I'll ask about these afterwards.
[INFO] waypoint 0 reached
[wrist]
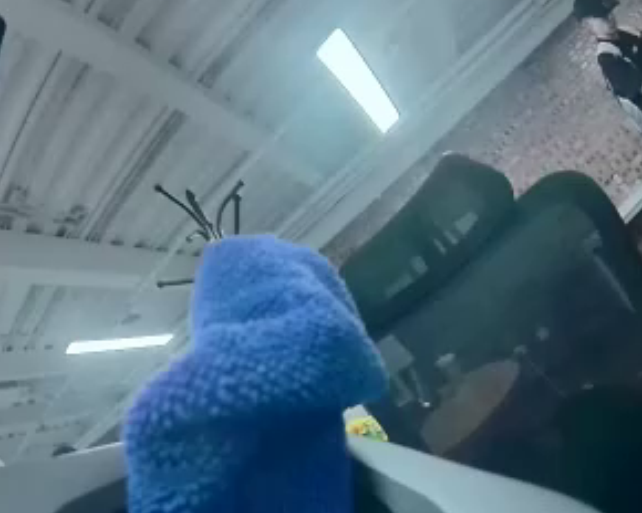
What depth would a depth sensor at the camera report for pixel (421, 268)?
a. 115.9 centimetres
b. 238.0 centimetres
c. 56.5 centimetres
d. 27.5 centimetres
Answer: c. 56.5 centimetres
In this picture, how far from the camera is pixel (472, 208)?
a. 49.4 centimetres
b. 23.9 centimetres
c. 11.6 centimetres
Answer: a. 49.4 centimetres
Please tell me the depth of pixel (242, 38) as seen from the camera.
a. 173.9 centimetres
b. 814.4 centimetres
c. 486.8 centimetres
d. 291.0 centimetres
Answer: a. 173.9 centimetres
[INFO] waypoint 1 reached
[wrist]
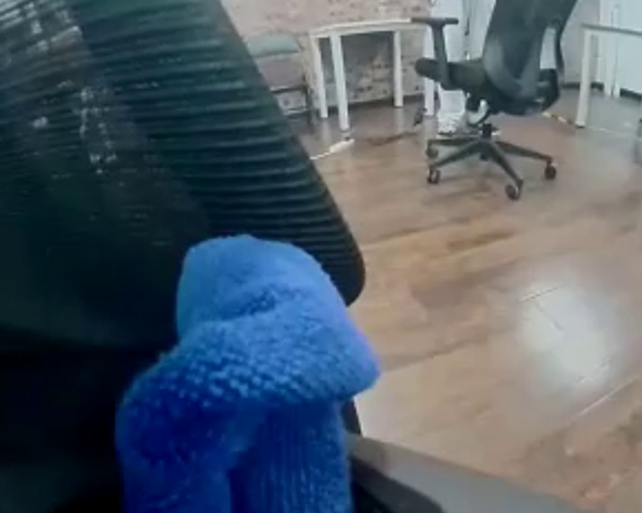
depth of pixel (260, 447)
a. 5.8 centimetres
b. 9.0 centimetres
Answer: a. 5.8 centimetres
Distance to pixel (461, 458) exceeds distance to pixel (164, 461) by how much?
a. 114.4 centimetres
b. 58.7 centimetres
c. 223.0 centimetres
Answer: b. 58.7 centimetres
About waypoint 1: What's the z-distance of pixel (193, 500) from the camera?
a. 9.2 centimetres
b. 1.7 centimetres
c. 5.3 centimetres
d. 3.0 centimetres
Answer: c. 5.3 centimetres
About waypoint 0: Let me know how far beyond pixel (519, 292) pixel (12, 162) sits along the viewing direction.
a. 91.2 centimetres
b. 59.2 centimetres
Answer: a. 91.2 centimetres
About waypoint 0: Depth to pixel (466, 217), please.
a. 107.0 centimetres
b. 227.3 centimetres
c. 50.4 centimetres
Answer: c. 50.4 centimetres
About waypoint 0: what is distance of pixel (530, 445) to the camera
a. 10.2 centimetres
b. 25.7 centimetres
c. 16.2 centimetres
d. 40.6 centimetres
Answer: d. 40.6 centimetres
